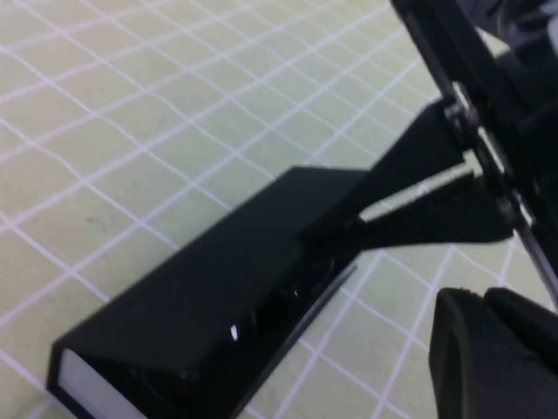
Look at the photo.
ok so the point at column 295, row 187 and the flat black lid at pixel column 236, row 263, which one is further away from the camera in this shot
That would be the point at column 295, row 187.
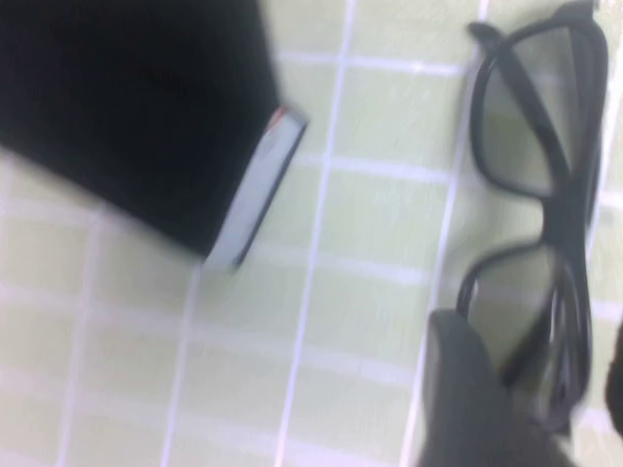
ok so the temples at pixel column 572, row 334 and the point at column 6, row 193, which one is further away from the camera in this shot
That would be the point at column 6, row 193.
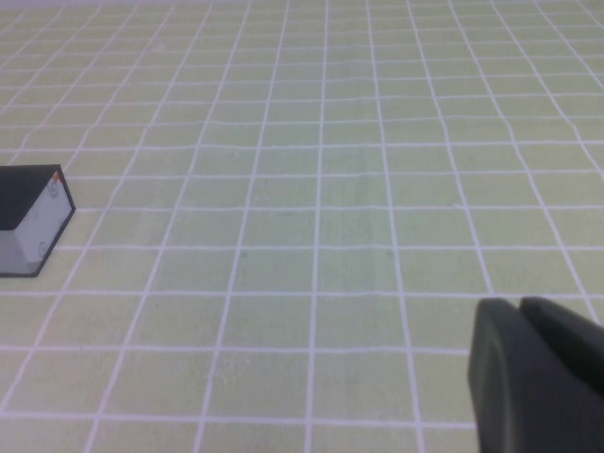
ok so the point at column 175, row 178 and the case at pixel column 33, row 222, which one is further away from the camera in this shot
That would be the point at column 175, row 178.
